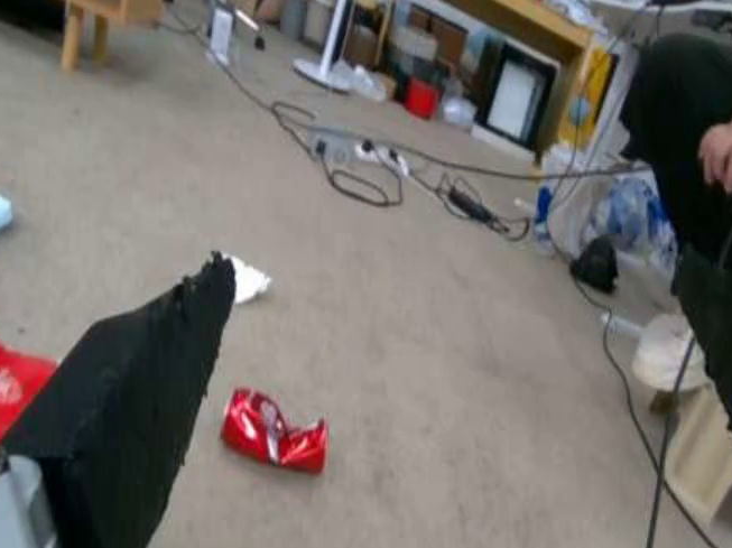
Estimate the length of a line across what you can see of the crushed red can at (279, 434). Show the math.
Actual size ≈ 12.4 cm
Edge pixels: (227, 412), (326, 455)
Size in pixels = √((326 − 227)² + (455 − 412)²) = 108 px
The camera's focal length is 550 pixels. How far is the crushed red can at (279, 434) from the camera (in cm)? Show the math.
Depth = focal length × actual size / size in pixels = 550 × 12.4 / 108 = 63.1 cm
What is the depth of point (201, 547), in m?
0.55
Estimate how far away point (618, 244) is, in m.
2.48
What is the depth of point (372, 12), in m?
3.57
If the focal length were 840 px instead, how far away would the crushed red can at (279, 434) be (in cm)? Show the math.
Depth = focal length × actual size / size in pixels = 840 × 12.4 / 108 = 96.4 cm
